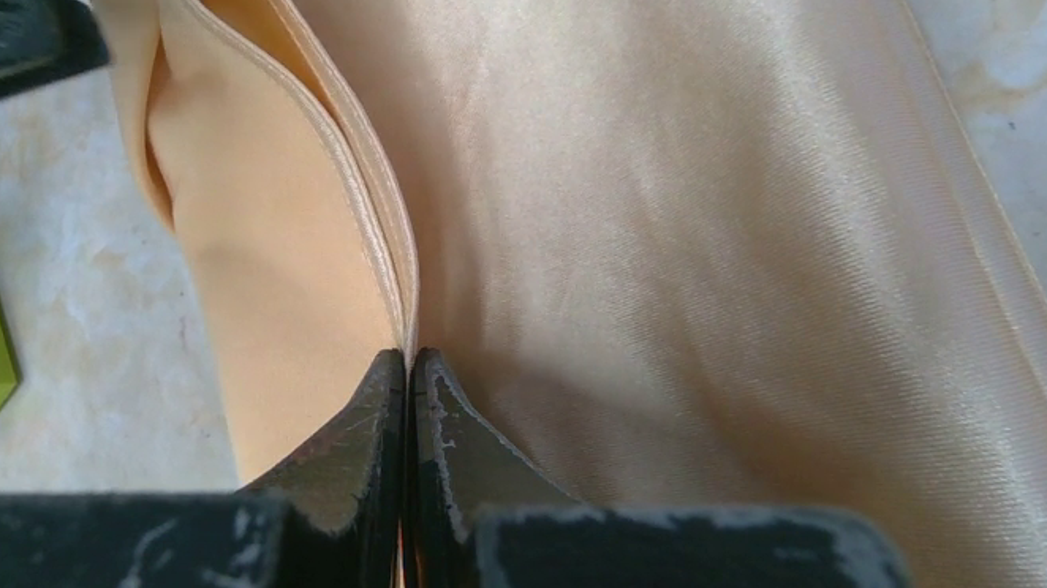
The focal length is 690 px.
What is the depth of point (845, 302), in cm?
11.0
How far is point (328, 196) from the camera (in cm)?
16.2
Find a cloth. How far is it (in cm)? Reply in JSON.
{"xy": [736, 320], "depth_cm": 12.0}
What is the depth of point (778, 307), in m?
0.116
